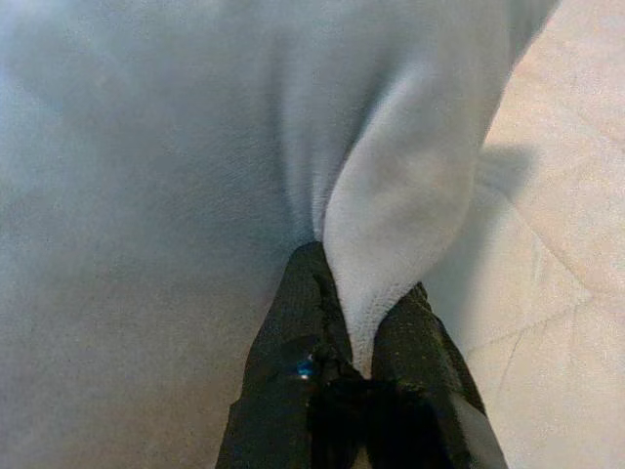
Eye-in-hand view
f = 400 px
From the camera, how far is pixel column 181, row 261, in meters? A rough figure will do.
0.09 m
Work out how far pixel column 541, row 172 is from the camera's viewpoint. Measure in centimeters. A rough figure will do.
28 cm
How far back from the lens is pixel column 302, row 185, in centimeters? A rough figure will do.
9 cm
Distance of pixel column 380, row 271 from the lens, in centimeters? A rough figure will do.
7 cm
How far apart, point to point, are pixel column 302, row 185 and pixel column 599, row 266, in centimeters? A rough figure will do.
21 cm
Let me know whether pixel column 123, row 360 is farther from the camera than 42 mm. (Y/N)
Y
